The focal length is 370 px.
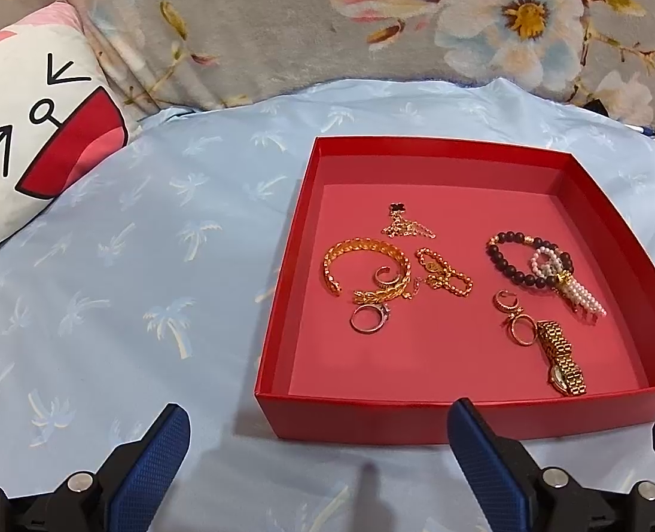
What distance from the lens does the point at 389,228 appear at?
277mm

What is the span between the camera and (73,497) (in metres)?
0.06

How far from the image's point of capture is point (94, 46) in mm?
434

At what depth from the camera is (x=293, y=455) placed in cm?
16.1

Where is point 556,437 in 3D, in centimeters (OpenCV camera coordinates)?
(12.3, 8.7, 15.2)

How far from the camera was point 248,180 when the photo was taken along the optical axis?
1.145 feet

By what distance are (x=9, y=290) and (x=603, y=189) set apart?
2.079 ft

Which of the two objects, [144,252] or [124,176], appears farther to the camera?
[124,176]

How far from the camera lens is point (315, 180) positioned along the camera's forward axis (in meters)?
0.29

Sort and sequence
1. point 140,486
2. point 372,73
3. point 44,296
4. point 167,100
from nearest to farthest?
point 140,486 → point 44,296 → point 372,73 → point 167,100

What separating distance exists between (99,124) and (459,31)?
1.629 feet

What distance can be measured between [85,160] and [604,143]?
2.193 ft

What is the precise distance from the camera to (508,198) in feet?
1.01

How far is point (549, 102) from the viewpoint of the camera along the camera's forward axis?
0.43 m

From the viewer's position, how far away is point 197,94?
506mm

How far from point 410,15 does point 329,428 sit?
482 mm

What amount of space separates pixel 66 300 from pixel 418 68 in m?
0.51

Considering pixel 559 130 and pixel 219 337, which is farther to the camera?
pixel 559 130

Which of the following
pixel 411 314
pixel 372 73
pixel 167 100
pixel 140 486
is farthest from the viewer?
pixel 167 100

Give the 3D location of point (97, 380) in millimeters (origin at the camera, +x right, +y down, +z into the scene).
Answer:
(-148, 70, 195)

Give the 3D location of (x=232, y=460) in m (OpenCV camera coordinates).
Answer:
(-0.047, 0.096, 0.160)

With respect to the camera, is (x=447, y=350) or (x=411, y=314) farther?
(x=411, y=314)
